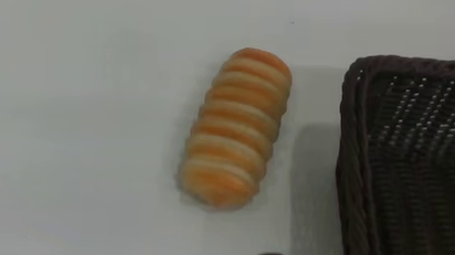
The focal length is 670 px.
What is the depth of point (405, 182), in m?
0.54
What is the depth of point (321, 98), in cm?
58.7
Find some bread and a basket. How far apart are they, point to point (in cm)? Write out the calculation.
Bread: pixel (236, 126), depth ≈ 51.1 cm
Basket: pixel (421, 167), depth ≈ 54.6 cm
Gap in the image plane ≈ 15.4 cm
Depth gap = 54.6 − 51.1 = 3.5 cm
Straight-line distance = √(gap in the image plane² + depth gap²) = √(15.4² + 3.5²) = 15.8 cm
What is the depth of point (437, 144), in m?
0.54
